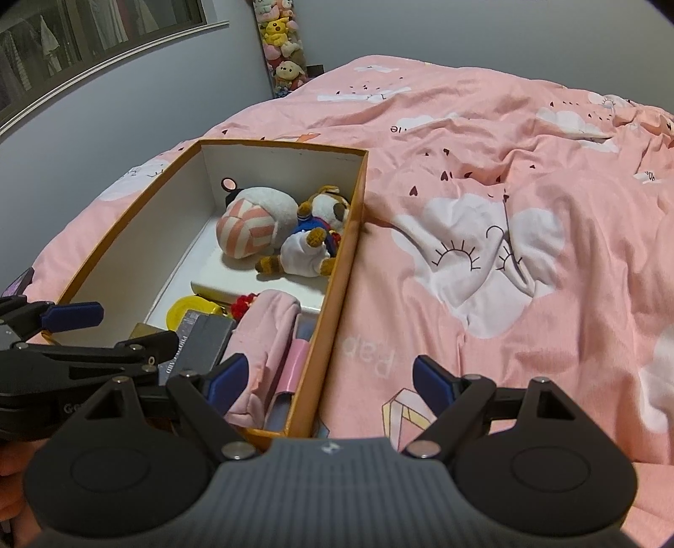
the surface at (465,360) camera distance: 26.3 cm
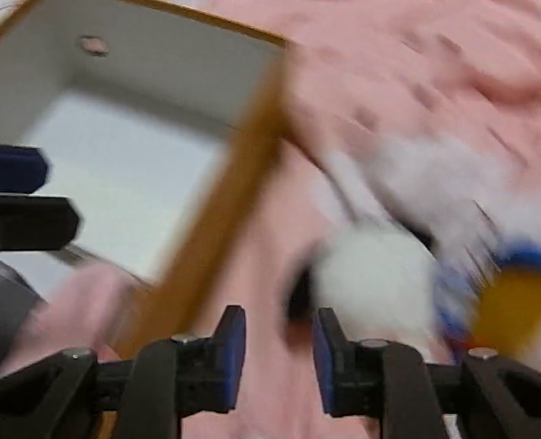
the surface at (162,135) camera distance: 41.9 cm
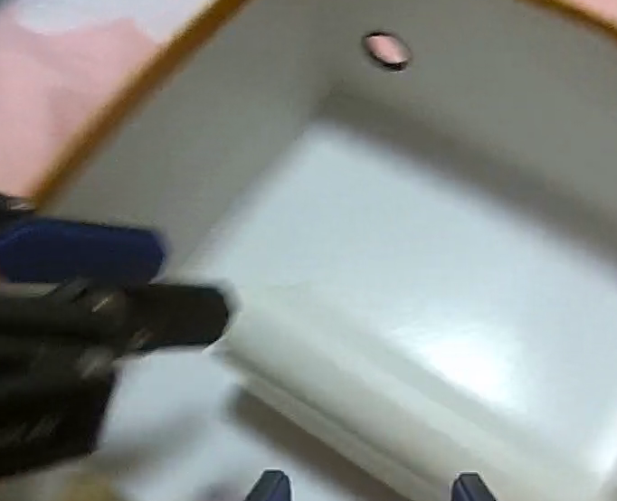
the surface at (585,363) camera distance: 27.5 cm
